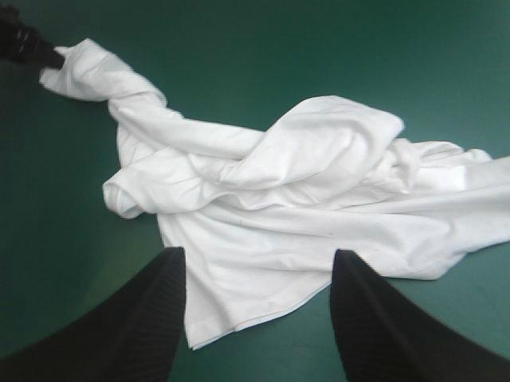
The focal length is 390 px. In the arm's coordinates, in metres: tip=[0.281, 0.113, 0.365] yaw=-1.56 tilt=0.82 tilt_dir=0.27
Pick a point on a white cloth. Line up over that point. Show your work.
White cloth: at (260, 206)
Going straight down, the gripper lands at: (328, 326)
Error right in the image ≈ -0.067 m
Error up in the image ≈ 0.123 m
Image right, in the arm's axes = (cos(yaw), sin(yaw)) = (cos(-1.56), sin(-1.56)) = (0.011, -1.000)
Image up, in the arm's axes = (-sin(yaw), cos(yaw)) = (1.000, 0.011)
Move = error right × image right + error up × image up = -0.067 × (0.011, -1.000) + 0.123 × (1.000, 0.011) = (0.122, 0.068) m
Goal = tip + move = (0.281, 0.113) + (0.122, 0.068) = (0.403, 0.181) m
Distance to move = √(0.122² + 0.068²) = 0.140 m
Lined up before the move (within 0.02 m)? 0.140 ≥ 0.02, so no
